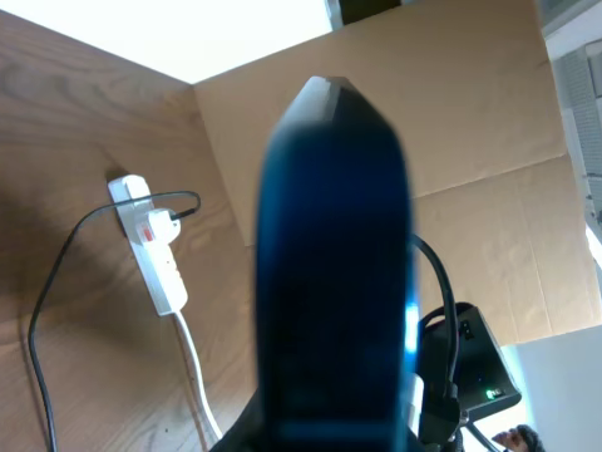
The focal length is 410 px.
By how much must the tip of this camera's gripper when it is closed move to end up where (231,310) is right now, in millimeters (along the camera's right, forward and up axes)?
(-146, 750, -140)

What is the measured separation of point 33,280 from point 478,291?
860mm

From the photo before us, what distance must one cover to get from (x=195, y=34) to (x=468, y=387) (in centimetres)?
71.0

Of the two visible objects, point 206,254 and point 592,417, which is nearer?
point 206,254

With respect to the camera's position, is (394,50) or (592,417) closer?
(394,50)

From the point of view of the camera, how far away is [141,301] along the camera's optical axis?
1.897 feet

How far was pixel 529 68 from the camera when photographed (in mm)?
814

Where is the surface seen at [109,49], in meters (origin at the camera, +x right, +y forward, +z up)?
(-0.310, 0.679, 0.286)

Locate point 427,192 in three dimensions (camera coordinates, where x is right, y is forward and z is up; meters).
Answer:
(0.289, 0.916, 0.076)

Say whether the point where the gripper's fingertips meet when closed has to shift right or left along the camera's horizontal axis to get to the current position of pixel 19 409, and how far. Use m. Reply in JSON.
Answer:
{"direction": "left", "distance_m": 0.254}

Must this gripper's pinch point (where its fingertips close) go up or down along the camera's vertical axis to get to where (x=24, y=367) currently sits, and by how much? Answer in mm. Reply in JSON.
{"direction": "down", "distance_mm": 97}

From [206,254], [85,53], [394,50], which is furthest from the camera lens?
[394,50]

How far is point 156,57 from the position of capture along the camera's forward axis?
76.5 centimetres

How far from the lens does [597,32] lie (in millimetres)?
2361

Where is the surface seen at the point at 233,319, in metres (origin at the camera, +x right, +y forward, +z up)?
(-0.136, 0.847, -0.192)

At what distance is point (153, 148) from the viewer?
0.729 m

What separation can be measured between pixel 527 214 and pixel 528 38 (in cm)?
37.0

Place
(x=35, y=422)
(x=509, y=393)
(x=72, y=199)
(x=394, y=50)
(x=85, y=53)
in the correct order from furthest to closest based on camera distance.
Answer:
(x=394, y=50) > (x=85, y=53) > (x=72, y=199) > (x=35, y=422) > (x=509, y=393)

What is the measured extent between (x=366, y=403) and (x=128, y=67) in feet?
2.609

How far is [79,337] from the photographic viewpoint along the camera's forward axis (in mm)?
458

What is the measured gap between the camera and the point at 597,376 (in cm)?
326.6

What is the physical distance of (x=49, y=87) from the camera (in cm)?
52.6

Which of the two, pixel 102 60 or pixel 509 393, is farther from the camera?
pixel 102 60

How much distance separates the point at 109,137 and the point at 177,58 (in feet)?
0.885

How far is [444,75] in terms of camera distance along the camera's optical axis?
0.856 metres

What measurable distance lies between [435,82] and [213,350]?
705 millimetres

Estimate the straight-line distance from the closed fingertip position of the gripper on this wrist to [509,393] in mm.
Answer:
191
